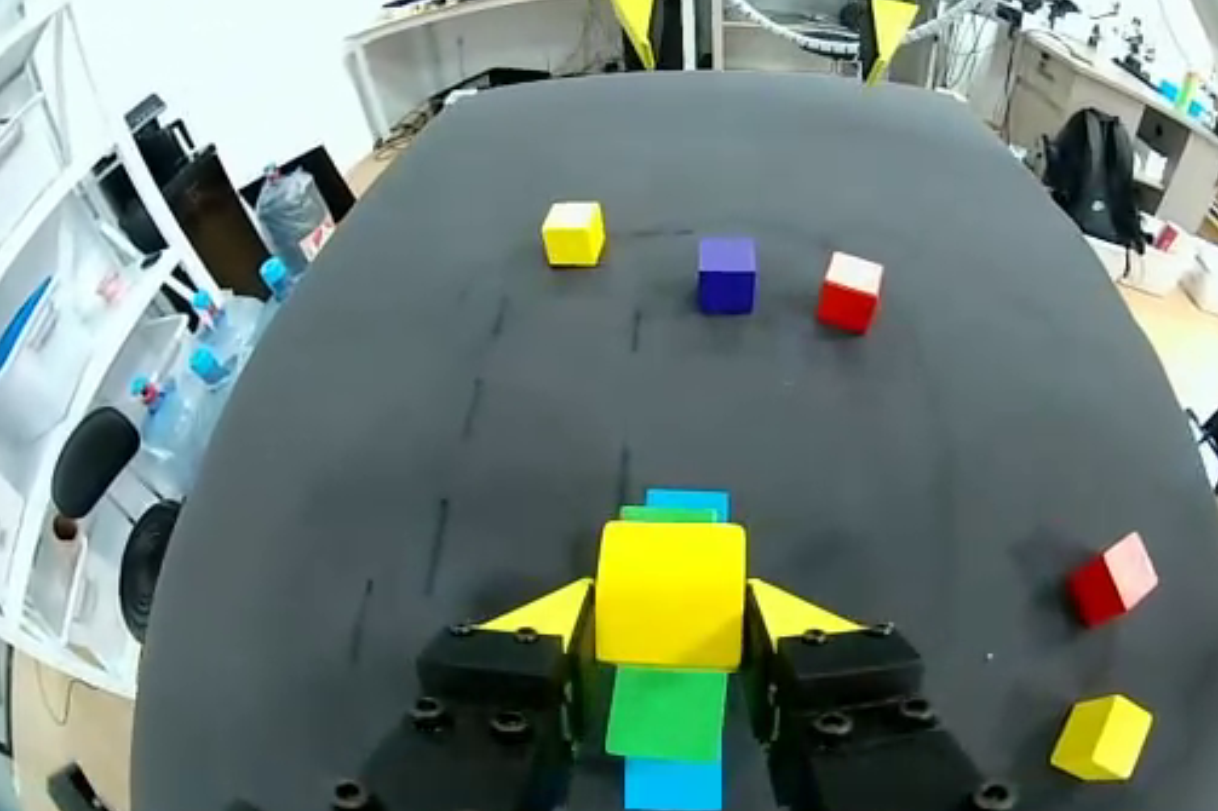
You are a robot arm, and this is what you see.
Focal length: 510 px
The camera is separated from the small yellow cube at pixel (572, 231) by 29.4 cm.
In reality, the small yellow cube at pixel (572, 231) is 3.7 cm wide.
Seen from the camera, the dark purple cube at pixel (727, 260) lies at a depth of 26.5 cm.
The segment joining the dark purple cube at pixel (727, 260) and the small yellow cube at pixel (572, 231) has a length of 9.8 cm.
